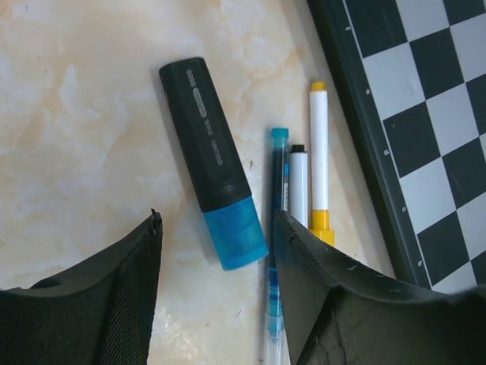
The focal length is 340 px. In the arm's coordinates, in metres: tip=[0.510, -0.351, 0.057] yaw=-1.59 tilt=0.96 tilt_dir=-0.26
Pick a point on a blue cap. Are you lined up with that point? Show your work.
Blue cap: at (232, 222)
Spot straight below the gripper: (208, 216)
Error right in the image ≈ 0.011 m
Error up in the image ≈ -0.003 m
Image right, in the arm's axes = (cos(yaw), sin(yaw)) = (cos(-1.59), sin(-1.59)) = (-0.019, -1.000)
Image up, in the arm's axes = (-sin(yaw), cos(yaw)) = (1.000, -0.019)
Move = error right × image right + error up × image up = 0.011 × (-0.019, -1.000) + (-0.003) × (1.000, -0.019) = (-0.003, -0.011) m
Target = tip + move = (0.510, -0.351) + (-0.003, -0.011) = (0.507, -0.362) m
Distance to move = √((-0.003)² + (-0.011)²) = 0.011 m
Lined up (within 0.02 m)? 0.011 < 0.02, so yes
